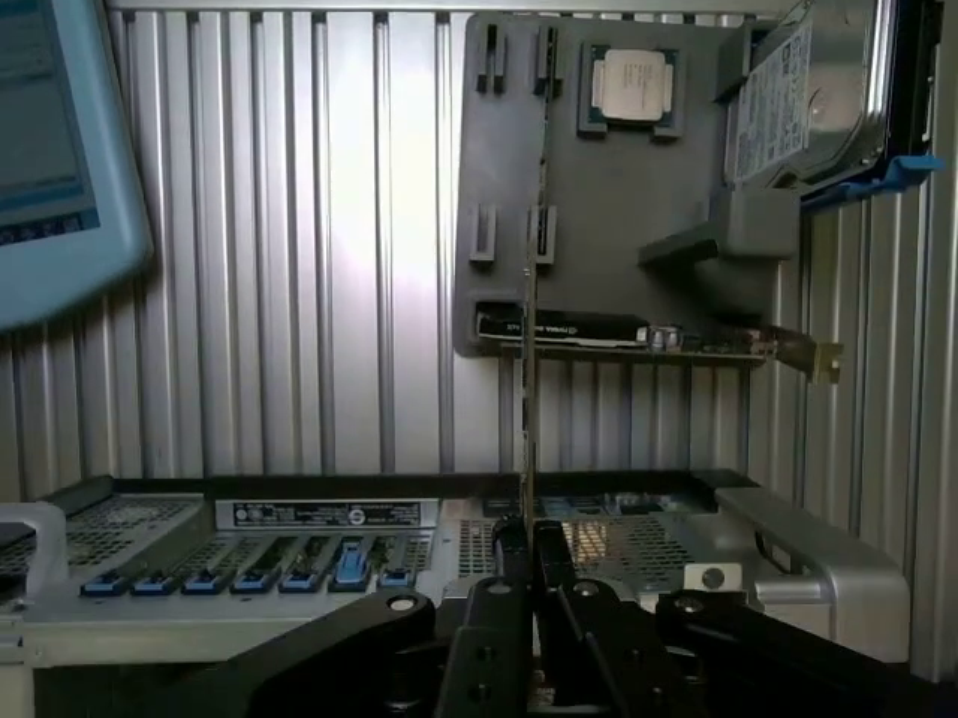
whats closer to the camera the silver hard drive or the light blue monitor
The silver hard drive
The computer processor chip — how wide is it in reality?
1.9 inches
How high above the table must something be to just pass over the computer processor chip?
1.0 inches
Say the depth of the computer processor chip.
14.0 inches
